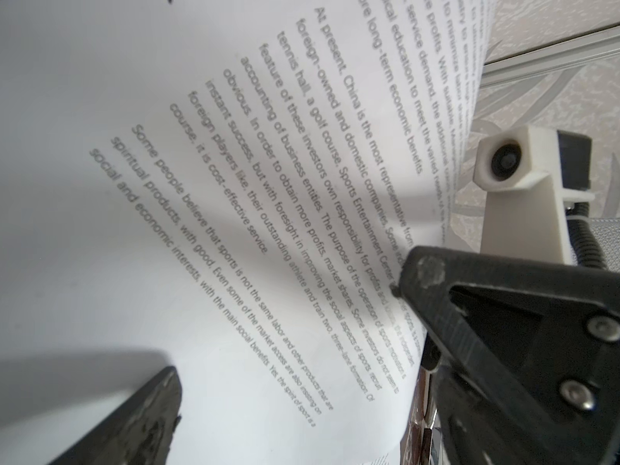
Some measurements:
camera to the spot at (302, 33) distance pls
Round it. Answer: Depth: 0.08 m.
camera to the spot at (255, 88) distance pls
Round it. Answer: Depth: 0.08 m.
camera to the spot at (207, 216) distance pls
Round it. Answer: Depth: 0.09 m.
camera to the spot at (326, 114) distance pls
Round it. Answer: Depth: 0.09 m.
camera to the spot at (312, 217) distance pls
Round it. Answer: Depth: 0.11 m.
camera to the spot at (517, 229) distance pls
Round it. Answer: Depth: 0.15 m.
